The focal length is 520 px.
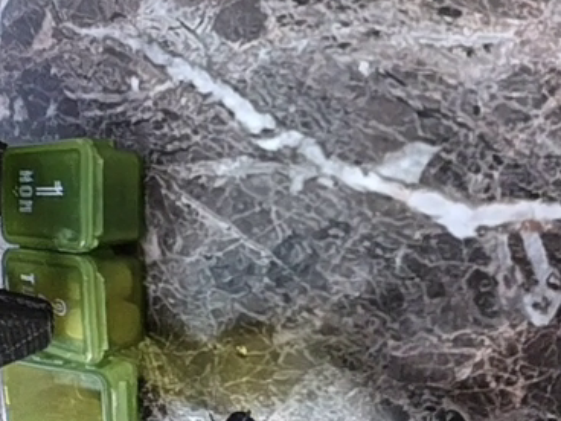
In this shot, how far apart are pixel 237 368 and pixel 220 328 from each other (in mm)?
11

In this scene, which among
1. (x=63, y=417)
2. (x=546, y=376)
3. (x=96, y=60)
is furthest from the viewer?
(x=96, y=60)

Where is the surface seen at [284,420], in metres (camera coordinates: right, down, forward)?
(0.000, 0.053, 0.126)

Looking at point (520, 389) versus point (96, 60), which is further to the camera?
point (96, 60)

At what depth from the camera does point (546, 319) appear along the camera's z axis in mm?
98

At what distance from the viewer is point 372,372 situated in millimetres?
116

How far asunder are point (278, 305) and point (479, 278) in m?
0.048

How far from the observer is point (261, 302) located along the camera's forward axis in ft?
0.421

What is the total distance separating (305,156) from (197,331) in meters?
0.056

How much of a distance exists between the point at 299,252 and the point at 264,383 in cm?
3.6

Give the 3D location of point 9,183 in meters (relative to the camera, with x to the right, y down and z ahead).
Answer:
(-0.078, -0.006, 0.136)

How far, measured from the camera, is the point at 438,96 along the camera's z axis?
0.108 meters

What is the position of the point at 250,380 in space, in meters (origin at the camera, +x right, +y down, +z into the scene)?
(-0.008, 0.044, 0.130)

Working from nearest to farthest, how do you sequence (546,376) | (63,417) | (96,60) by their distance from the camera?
(546,376)
(63,417)
(96,60)

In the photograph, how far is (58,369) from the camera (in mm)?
130

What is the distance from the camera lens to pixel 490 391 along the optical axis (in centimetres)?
10.3

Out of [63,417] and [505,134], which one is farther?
[63,417]

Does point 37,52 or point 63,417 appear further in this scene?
point 37,52

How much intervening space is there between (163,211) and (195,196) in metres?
0.012

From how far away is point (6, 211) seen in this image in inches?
5.39

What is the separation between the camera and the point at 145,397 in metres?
0.147

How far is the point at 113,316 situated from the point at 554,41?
0.410 feet

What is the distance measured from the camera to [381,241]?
11.4cm
